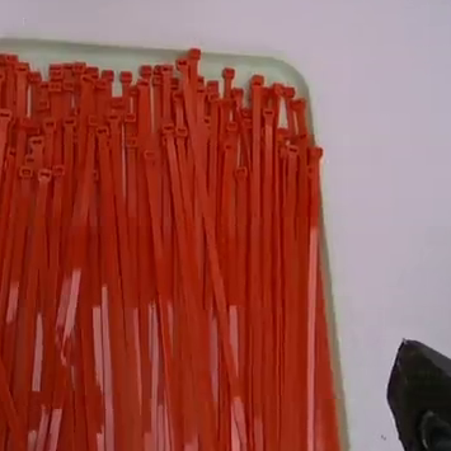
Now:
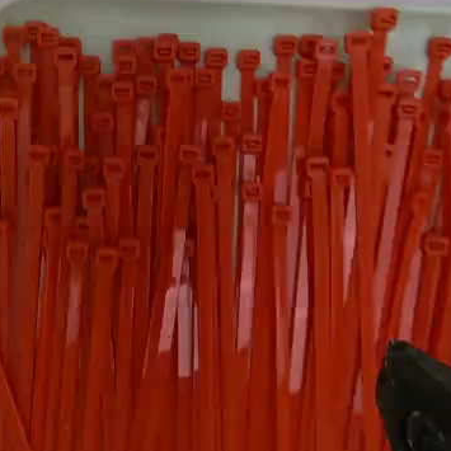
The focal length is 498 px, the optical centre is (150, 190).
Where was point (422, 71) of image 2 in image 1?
[220, 83]
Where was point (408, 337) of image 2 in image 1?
[232, 226]
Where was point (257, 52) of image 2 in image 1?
[130, 73]
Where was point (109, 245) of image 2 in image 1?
[46, 168]
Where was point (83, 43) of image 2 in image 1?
[31, 66]
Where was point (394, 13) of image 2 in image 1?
[199, 51]
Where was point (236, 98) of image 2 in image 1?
[120, 96]
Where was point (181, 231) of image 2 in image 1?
[90, 163]
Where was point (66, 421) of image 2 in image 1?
[14, 288]
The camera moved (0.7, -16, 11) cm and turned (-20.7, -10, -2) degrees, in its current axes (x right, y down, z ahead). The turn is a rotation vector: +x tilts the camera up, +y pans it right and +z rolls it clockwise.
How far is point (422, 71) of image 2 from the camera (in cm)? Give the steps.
Same point in image 1: (220, 83)
Lens distortion: small
Corrected for the turn = (220, 83) rotated by (20.7, 10, 2) degrees = (341, -138)
Shift in y = -138 - 71 = -209 px
Pixels from centre = -138 - 190 = -328 px
Depth = (focal length * move down - pixels from centre * move ahead) / shift = (498 * (-16) - (-328) * 11) / (-209) = (-7968 - (-3608)) / (-209) = -4360 / (-209) = 20.9 cm
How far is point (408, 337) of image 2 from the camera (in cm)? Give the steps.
Same point in image 1: (232, 226)
Lens distortion: small
Corrected for the turn = (232, 226) rotated by (20.7, 10, 2) degrees = (333, 44)
Shift in y = 44 - 337 = -293 px
Pixels from centre = 44 - 190 = -146 px
Depth = (focal length * move down - pixels from centre * move ahead) / shift = (498 * (-16) - (-146) * 11) / (-293) = (-7968 - (-1606)) / (-293) = -6362 / (-293) = 21.7 cm
